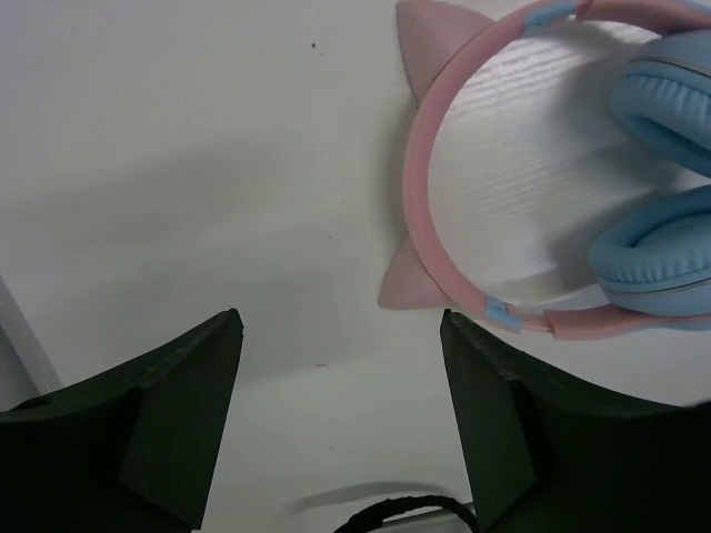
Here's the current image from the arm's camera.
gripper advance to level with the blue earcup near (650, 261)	5 centimetres
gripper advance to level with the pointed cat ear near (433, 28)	16 centimetres
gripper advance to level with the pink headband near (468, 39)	16 centimetres
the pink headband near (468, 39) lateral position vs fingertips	7 centimetres to the right
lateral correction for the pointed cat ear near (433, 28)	right
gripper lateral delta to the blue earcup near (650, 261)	14 centimetres to the right
